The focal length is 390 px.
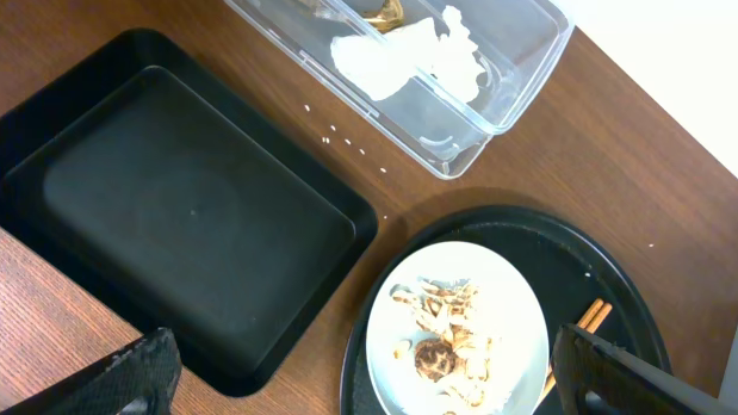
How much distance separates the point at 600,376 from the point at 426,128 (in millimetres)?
351

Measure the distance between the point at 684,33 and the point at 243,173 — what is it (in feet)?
1.80

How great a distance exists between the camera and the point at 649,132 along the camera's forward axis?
0.53 meters

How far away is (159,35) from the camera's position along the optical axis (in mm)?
333

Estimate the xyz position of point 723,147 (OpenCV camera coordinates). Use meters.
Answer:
(0.501, -0.085, 0.543)

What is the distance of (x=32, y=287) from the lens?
28.8 centimetres

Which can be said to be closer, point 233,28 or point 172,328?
point 172,328

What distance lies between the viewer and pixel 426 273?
36.8cm

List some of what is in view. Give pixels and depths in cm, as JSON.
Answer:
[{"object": "shallow black tray", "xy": [166, 210], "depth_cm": 32.8}, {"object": "plate", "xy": [510, 308], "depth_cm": 38.0}]

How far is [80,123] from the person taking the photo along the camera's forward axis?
1.068 ft

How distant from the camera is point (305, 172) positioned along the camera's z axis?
1.181 ft

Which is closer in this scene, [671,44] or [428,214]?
[428,214]

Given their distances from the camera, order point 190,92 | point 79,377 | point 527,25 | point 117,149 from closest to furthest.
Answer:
point 79,377 → point 117,149 → point 190,92 → point 527,25

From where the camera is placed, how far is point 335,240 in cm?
36.3

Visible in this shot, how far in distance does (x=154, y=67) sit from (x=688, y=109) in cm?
66.7

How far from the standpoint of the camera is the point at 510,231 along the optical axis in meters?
0.42

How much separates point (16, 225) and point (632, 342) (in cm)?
60.0

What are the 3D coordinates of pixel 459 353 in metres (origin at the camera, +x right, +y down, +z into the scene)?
(0.084, 0.135, 0.357)
